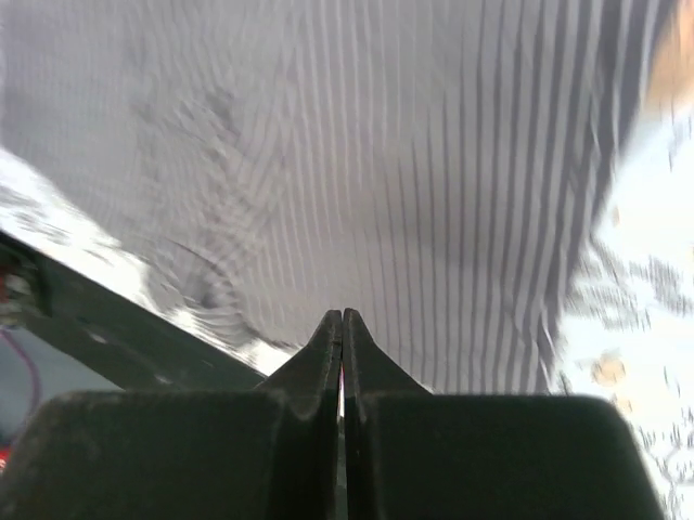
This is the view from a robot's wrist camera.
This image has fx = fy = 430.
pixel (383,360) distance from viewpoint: 9.7 centimetres
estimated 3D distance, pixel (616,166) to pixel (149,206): 25.5 centimetres
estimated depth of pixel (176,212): 26.3 centimetres
